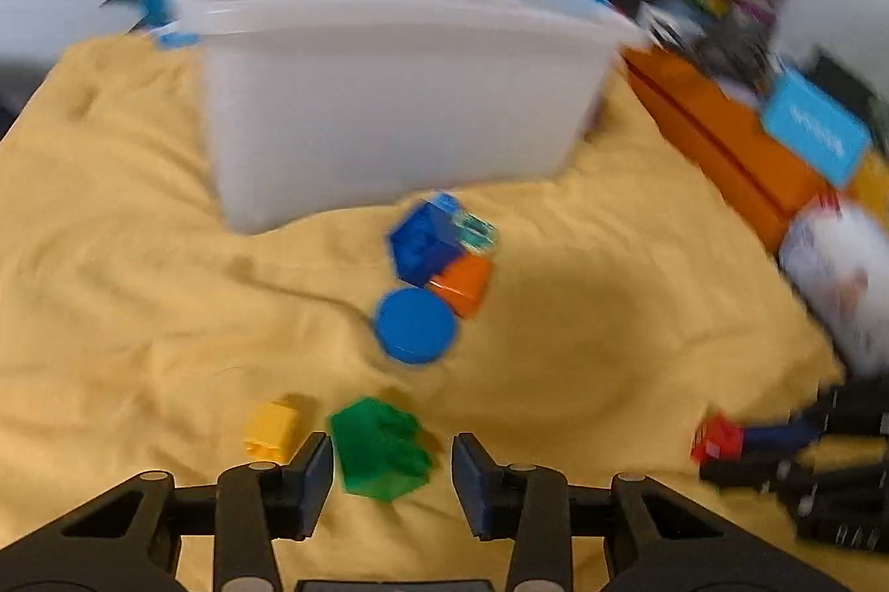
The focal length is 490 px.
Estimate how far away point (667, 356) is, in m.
0.24
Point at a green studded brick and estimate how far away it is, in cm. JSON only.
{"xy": [379, 449], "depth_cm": 16.6}
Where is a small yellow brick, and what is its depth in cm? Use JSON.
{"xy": [273, 426], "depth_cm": 17.2}
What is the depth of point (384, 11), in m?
0.16
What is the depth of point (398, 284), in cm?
23.9
